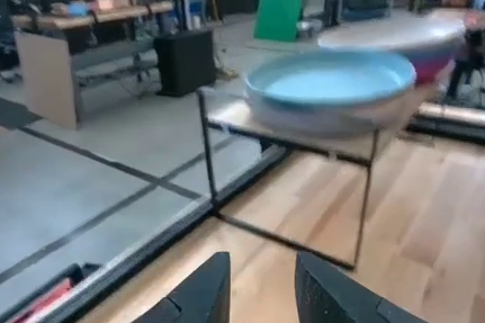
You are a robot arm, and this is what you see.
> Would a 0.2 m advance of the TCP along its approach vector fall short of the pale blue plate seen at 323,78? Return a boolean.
true
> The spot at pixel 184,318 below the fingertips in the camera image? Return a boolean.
true
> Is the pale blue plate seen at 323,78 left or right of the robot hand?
right
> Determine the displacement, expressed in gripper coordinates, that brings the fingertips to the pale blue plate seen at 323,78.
0.098 m to the right; 0.050 m up; 0.377 m forward
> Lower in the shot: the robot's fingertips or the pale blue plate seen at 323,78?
the robot's fingertips
